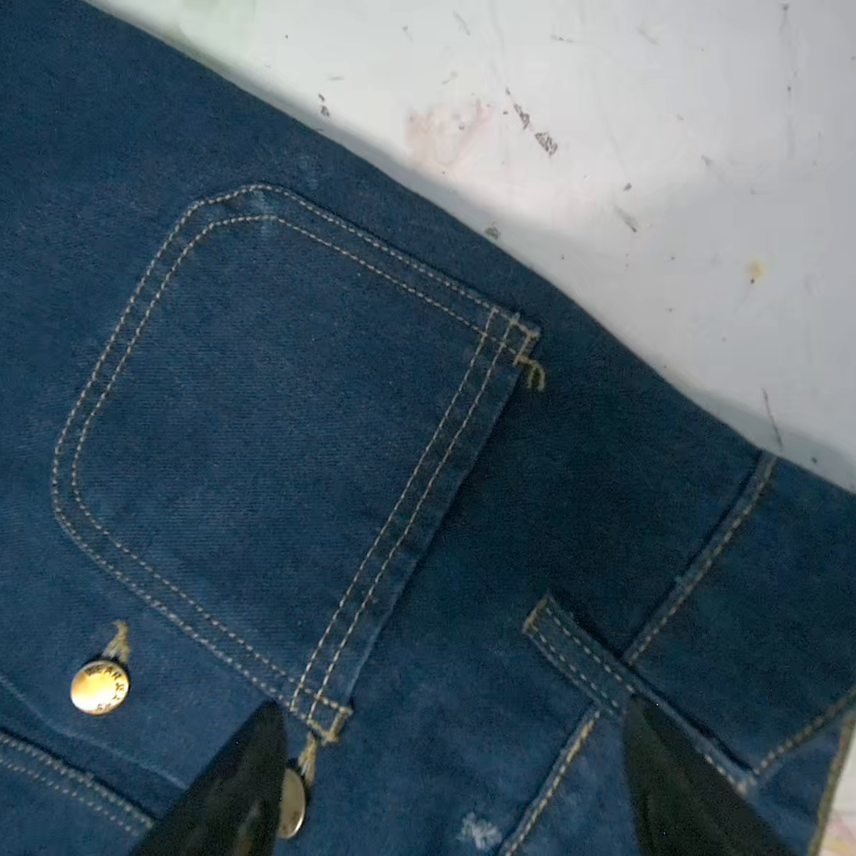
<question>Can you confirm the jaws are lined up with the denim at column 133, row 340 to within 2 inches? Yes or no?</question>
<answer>No</answer>
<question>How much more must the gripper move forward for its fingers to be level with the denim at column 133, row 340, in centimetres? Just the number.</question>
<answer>9.2</answer>
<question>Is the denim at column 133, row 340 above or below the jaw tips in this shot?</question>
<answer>Above</answer>
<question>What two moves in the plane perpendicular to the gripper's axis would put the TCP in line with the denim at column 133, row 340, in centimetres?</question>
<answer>left: 10.3 and up: 4.5</answer>
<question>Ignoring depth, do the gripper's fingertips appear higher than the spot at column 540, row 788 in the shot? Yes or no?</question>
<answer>Yes</answer>
